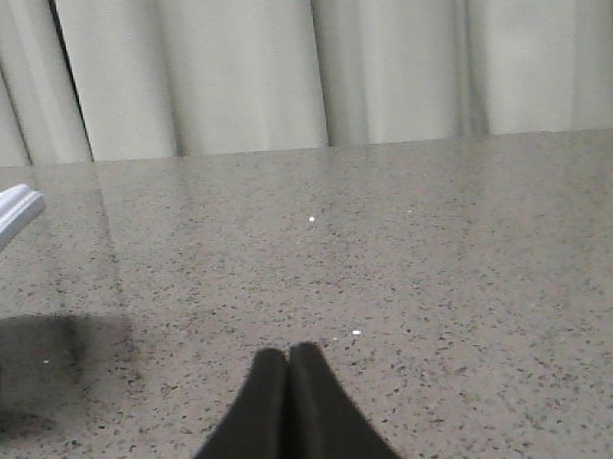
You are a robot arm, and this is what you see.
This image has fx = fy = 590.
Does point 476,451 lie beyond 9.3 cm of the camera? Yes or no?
yes
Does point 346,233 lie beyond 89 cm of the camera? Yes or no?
no
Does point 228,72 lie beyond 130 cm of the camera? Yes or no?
no
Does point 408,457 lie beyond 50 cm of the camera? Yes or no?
no
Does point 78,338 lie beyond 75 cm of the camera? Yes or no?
no
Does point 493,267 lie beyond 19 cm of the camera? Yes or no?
yes
